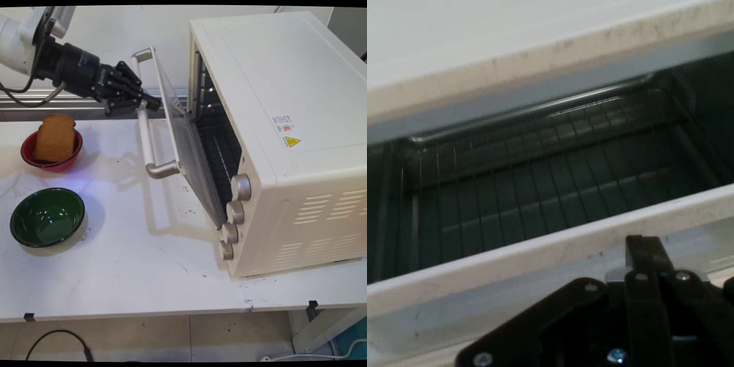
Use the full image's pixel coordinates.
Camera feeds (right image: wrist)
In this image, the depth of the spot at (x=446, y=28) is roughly 27.6 cm.
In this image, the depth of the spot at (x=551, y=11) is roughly 26.6 cm.
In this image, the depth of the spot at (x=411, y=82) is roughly 24.1 cm.
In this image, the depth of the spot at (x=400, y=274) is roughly 50.8 cm.
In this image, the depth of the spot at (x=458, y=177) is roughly 63.3 cm.
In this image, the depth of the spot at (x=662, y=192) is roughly 55.2 cm.
